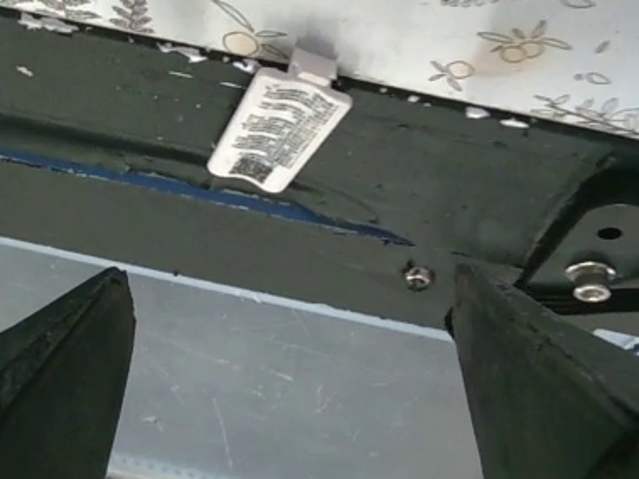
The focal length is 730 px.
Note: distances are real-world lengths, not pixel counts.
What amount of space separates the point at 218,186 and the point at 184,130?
26 millimetres

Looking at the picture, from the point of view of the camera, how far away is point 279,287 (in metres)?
0.274

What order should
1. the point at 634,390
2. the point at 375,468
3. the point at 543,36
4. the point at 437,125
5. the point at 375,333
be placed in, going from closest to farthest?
the point at 634,390 → the point at 543,36 → the point at 437,125 → the point at 375,333 → the point at 375,468

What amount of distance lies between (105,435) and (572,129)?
128mm

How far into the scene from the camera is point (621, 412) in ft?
0.250

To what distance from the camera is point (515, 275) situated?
0.775ft

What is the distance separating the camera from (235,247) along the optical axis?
0.252 meters

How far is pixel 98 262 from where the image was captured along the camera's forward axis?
285mm

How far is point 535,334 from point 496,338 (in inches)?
0.70

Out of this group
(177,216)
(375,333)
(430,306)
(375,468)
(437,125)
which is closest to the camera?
(437,125)

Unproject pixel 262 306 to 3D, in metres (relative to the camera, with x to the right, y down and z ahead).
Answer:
(-0.023, 0.026, 0.293)

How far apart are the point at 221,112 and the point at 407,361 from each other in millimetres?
162

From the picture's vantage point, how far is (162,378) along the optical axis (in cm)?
39.6

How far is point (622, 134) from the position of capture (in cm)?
17.9

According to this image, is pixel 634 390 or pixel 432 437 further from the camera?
pixel 432 437

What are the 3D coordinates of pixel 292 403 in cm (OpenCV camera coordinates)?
(-1.5, 8.7, 39.5)

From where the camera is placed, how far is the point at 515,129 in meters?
0.182

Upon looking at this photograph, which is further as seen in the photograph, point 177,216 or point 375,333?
point 375,333

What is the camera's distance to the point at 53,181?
0.236 metres

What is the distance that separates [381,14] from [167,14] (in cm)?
5.1

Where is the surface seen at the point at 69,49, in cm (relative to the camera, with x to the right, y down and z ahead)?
(-6.4, -4.9, 18.3)

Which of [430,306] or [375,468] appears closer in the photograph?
[430,306]

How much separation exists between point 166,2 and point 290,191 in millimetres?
75
